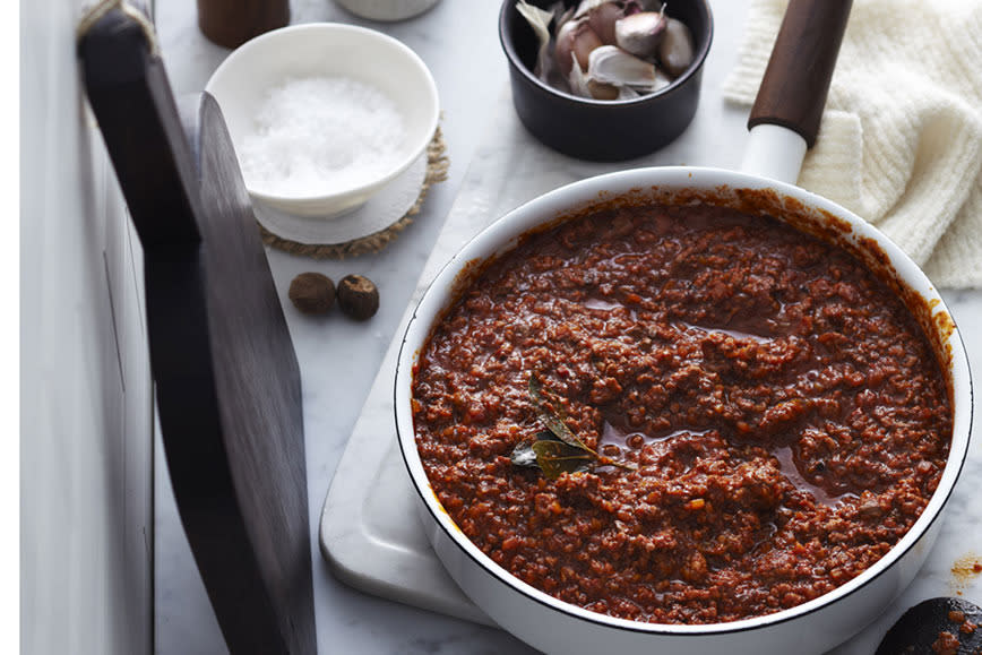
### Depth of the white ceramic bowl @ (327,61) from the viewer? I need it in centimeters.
97.6

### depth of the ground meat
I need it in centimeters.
82.4

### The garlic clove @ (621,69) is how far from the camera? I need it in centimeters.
92.3

